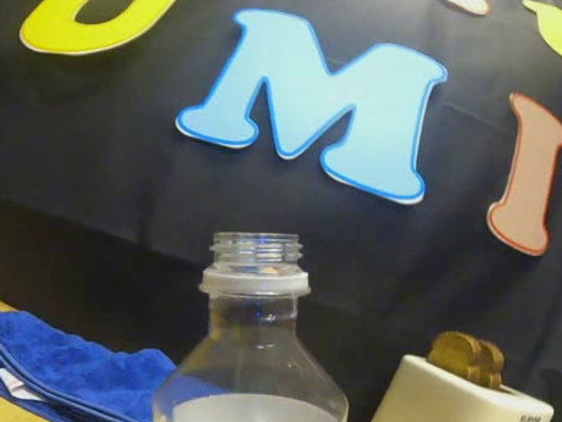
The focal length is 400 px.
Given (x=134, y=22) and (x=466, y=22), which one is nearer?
(x=134, y=22)

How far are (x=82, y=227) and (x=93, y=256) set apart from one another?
0.164 ft

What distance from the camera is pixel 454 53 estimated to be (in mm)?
603

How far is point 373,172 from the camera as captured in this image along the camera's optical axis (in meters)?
0.531

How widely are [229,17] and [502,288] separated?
654mm

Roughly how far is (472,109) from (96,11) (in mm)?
667

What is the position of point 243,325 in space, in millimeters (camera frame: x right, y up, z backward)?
(-10, -35, -103)

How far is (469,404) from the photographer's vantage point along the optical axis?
297 mm

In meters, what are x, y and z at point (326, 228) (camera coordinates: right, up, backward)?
(0.060, -0.026, -0.516)

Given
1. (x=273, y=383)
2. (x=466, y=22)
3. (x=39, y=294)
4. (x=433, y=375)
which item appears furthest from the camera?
(x=466, y=22)

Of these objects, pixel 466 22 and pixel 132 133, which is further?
pixel 466 22

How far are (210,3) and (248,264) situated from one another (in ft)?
2.181

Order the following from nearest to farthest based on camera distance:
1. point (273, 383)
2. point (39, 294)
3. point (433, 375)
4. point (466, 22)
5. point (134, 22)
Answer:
point (273, 383), point (433, 375), point (39, 294), point (134, 22), point (466, 22)

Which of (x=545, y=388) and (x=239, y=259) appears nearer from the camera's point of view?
(x=239, y=259)

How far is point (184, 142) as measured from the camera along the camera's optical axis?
527mm

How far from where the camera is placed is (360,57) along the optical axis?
0.577 metres

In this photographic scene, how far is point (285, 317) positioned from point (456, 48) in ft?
2.331

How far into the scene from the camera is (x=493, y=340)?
0.508 m

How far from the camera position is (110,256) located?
494 millimetres

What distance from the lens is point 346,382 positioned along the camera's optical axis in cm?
49.0

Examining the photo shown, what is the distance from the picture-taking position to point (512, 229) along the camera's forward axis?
0.540 meters

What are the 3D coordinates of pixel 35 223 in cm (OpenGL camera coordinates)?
(-35.5, -0.8, -49.2)

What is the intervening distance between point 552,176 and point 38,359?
2.652 feet
